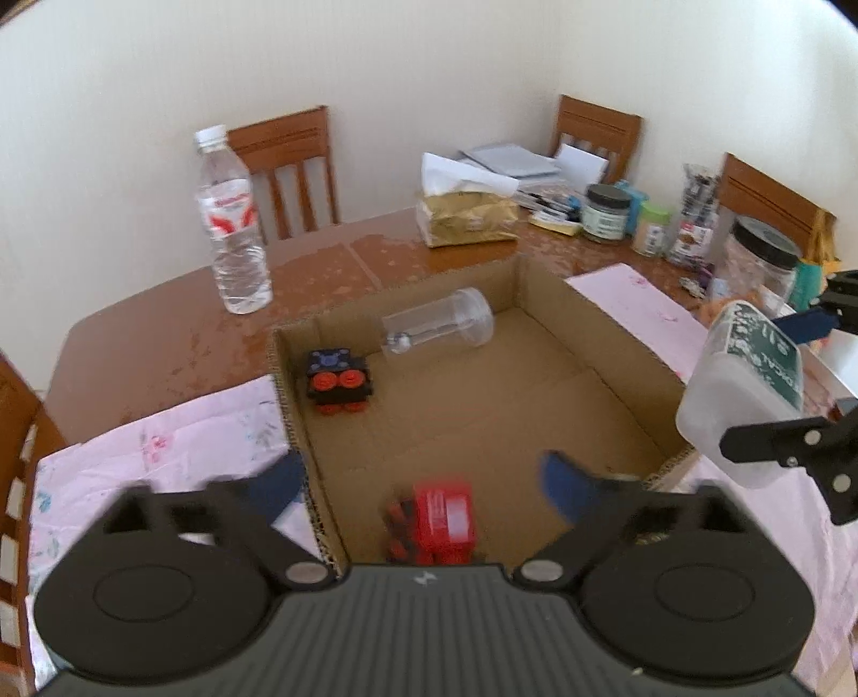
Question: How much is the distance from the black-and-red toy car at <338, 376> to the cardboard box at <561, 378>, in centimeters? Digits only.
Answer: 18.7

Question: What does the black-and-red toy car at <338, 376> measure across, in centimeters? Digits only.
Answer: 4.9

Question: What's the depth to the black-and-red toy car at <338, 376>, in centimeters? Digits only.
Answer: 30.7

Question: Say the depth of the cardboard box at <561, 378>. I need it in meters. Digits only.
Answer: 0.330

